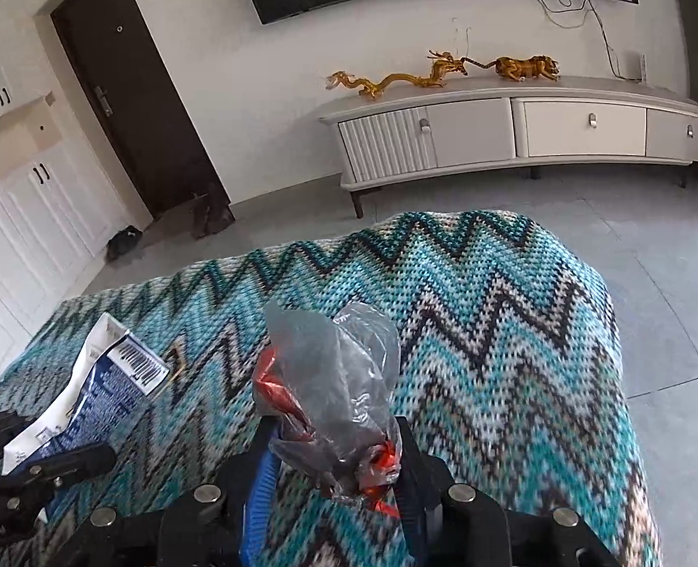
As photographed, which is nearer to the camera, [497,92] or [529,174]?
[497,92]

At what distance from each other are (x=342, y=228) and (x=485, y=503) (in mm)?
1216

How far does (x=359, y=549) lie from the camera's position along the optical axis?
0.104 metres

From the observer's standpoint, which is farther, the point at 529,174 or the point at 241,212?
the point at 241,212

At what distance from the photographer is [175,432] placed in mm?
172

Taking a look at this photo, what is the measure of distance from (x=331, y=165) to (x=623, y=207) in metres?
1.174

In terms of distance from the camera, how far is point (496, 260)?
0.206 metres

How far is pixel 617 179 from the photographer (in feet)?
3.689

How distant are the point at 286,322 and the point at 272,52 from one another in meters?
1.419

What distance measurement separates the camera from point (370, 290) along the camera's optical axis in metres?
0.219

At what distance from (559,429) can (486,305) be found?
80mm

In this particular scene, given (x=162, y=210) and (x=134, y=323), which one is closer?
(x=134, y=323)

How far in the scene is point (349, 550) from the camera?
105 mm

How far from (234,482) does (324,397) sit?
0.039 m

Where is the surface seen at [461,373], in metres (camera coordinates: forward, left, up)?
(0.154, -0.052, -0.040)

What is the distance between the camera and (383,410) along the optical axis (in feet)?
0.342

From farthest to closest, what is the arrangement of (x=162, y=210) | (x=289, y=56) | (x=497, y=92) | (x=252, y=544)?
(x=162, y=210), (x=289, y=56), (x=497, y=92), (x=252, y=544)

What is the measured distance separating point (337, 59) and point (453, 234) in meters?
1.247

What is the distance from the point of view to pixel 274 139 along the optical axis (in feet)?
4.625

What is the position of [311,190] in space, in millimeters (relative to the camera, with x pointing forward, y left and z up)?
(1536, 163, 415)

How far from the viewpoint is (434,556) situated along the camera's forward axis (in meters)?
0.057

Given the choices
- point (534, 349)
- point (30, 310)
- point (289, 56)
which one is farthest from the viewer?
point (30, 310)

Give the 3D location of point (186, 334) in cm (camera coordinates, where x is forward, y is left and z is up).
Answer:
(23.9, 11.9, -3.5)
